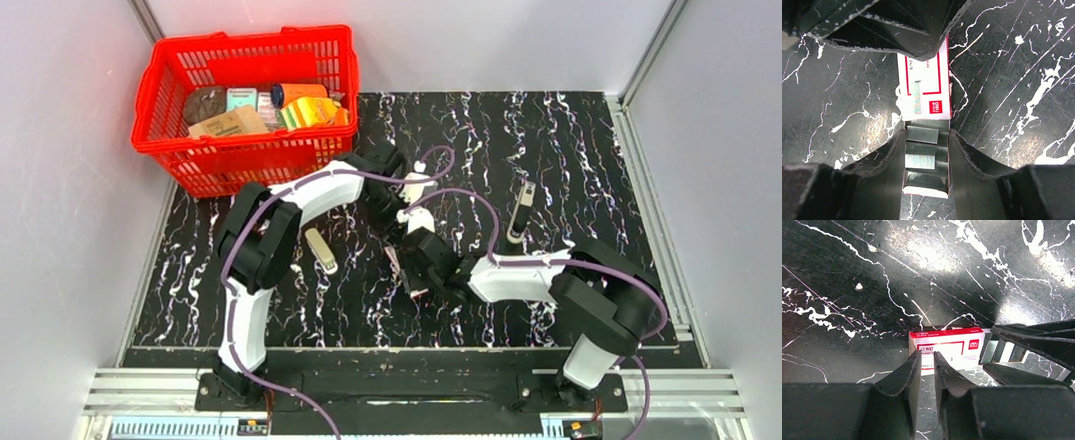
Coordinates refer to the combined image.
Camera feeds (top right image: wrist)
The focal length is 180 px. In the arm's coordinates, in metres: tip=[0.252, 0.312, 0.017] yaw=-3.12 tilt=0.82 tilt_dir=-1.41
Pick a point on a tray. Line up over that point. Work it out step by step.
Tray: at (924, 191)
Spot straight below the gripper: (928, 135)
Gap right in the picture ~ -0.004 m
Gap up in the picture ~ -0.047 m
Picture right, in the arm's axes = (cos(yaw), sin(yaw)) = (cos(-3.12), sin(-3.12)) = (-1.000, -0.022)
Picture up, in the arm's axes = (-sin(yaw), cos(yaw)) = (0.022, -1.000)
Move = gap right * picture right + gap up * picture up = -0.004 * (-1.000, -0.022) + (-0.047) * (0.022, -1.000) = (0.003, 0.047) m
Goal = tip + move = (0.252, 0.312) + (0.003, 0.047) = (0.255, 0.359) m
Length of the move = sqrt(0.003**2 + 0.047**2) = 0.047 m
Lined up already (within 0.02 m)? 0.047 >= 0.02, so no
